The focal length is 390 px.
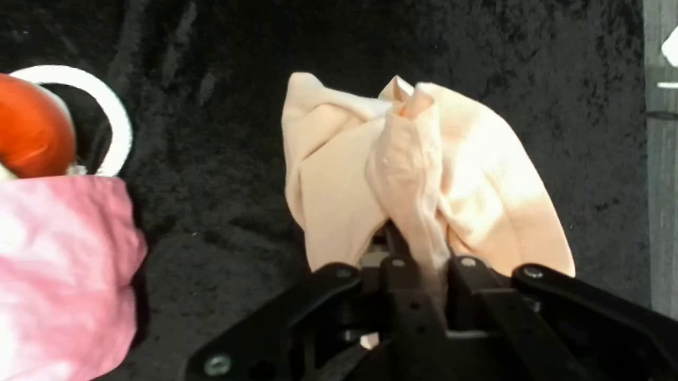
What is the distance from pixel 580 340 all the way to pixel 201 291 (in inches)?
12.05

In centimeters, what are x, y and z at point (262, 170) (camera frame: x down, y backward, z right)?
(-2.0, -34.7, -7.0)

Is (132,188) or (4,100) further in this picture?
(132,188)

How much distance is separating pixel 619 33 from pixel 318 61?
316mm

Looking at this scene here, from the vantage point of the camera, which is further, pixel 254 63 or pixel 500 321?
pixel 254 63

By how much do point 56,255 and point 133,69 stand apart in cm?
16.1

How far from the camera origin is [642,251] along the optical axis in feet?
1.37

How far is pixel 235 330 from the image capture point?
0.309 ft

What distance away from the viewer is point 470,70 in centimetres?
37.7

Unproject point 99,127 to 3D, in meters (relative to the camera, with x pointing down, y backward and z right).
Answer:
(-0.053, -0.319, -0.197)

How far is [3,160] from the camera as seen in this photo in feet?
0.83

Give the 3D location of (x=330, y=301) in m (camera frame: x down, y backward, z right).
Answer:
(0.030, -0.107, -0.003)

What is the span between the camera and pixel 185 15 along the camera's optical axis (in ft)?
1.08

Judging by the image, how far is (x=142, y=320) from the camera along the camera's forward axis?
33.5 cm

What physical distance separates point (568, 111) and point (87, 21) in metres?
0.45

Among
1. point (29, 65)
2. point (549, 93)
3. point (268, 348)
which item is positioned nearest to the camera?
point (268, 348)

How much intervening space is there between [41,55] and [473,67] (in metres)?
0.38

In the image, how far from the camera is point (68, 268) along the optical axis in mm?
254

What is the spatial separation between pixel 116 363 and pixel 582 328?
1.030 feet

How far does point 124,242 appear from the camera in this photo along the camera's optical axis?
0.965ft

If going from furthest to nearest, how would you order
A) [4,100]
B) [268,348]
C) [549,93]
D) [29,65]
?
1. [549,93]
2. [29,65]
3. [4,100]
4. [268,348]

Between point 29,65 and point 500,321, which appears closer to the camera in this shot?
point 500,321

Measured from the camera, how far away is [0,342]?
22.2cm
